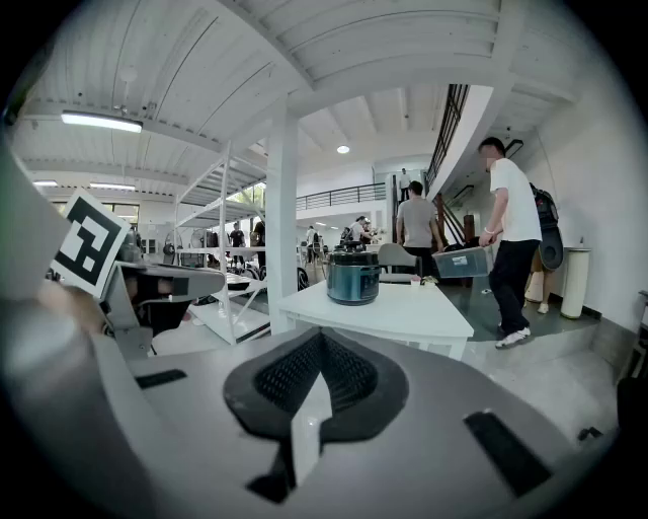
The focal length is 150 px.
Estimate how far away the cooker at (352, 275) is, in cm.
62.8
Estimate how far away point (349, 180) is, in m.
6.642
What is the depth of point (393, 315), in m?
0.522
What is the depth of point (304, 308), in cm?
61.9
